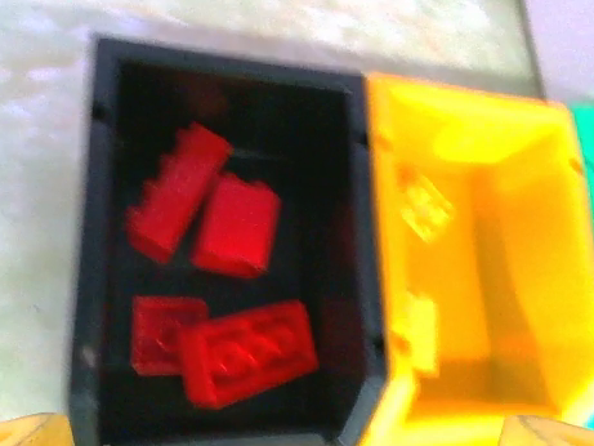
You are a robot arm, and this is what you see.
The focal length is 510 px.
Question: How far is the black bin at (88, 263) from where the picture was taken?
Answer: Roughly 0.176 meters.

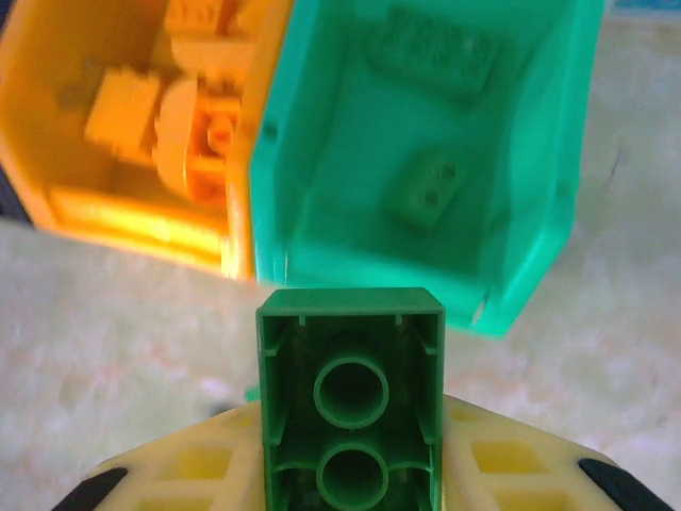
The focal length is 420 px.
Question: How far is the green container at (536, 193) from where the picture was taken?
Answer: Roughly 0.162 meters.

